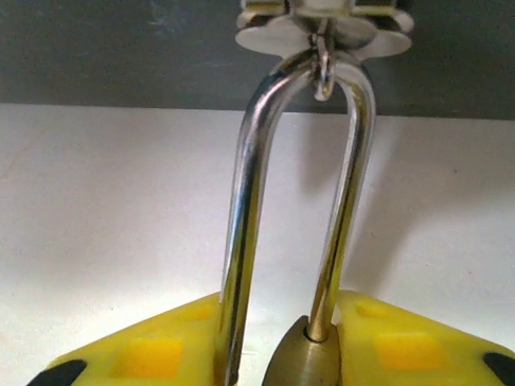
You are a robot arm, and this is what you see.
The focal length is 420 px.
lateral offset of the padlock @ <302, 376> from the gripper fingers? I need it in cm. Return JSON. Use signs: + is right. Answer: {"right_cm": 0.3}
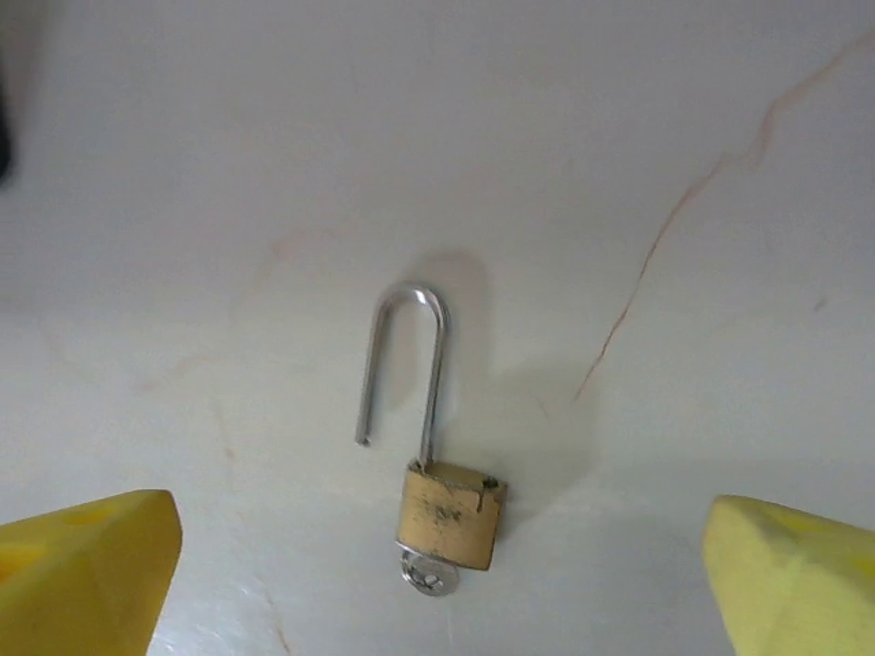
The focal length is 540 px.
lateral offset of the small silvery key @ <428, 574> from the gripper fingers? I need it in cm. Return JSON. Use signs: + is right. Answer: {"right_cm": -0.4}
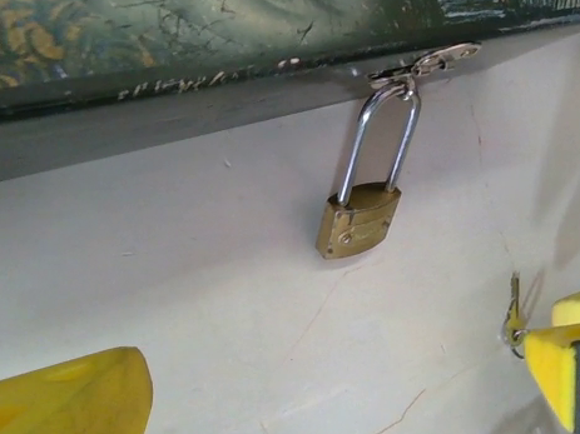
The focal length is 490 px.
lateral offset of the brass padlock @ <358, 224> from the gripper fingers? I need it in cm. Return JSON. Positive means right. Answer: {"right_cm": -0.3}
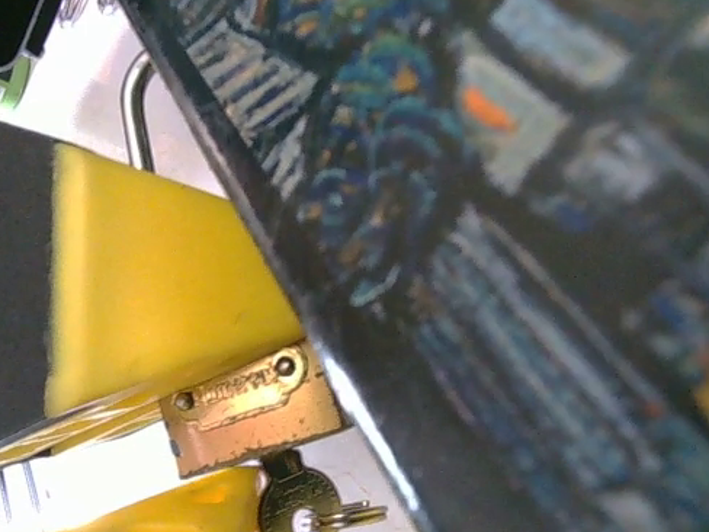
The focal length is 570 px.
lateral offset of the key @ <298, 510> from the gripper fingers? I need it in cm. Return JSON. Count right as positive. Answer: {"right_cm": -0.8}
